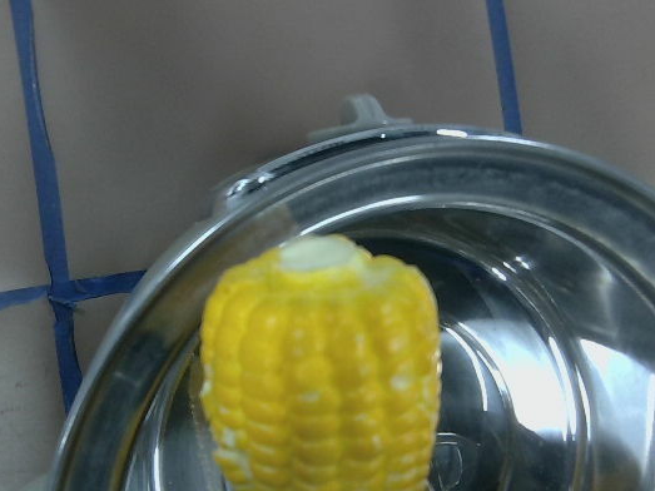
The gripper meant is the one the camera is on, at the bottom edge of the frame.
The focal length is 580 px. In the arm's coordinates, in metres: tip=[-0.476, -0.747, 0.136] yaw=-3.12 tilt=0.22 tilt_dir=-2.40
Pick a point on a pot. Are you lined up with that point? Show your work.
Pot: at (576, 325)
Spot straight below the gripper: (323, 471)
Gap right in the picture ≈ 0.120 m
Gap up in the picture ≈ 0.031 m
Picture right, in the arm's axes = (cos(yaw), sin(yaw)) = (cos(-3.12), sin(-3.12)) = (-1.000, -0.022)
Picture up, in the arm's axes = (-sin(yaw), cos(yaw)) = (0.022, -1.000)
Move = gap right * picture right + gap up * picture up = 0.120 * (-1.000, -0.022) + 0.031 * (0.022, -1.000) = (-0.119, -0.034) m
Goal = tip + move = (-0.476, -0.747) + (-0.119, -0.034) = (-0.595, -0.781) m
Distance to move = sqrt((-0.119)^2 + (-0.034)^2) = 0.124 m
Lined up (within 0.02 m)? 0.124 >= 0.02, so no
